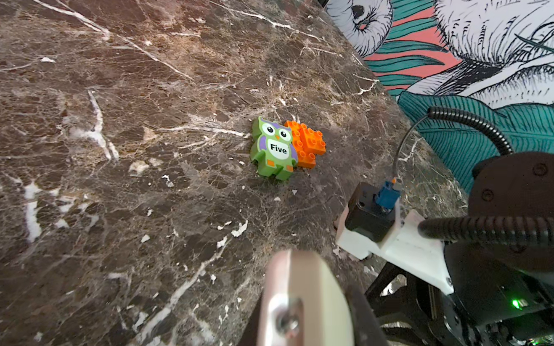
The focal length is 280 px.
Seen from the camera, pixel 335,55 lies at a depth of 616mm.
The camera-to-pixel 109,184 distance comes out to 243mm.
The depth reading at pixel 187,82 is 341mm.
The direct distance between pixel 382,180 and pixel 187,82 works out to 320mm.
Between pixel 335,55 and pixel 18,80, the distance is 535mm.
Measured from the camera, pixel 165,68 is 332mm away.
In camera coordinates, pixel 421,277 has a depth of 201mm.
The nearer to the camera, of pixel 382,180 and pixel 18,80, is pixel 18,80.
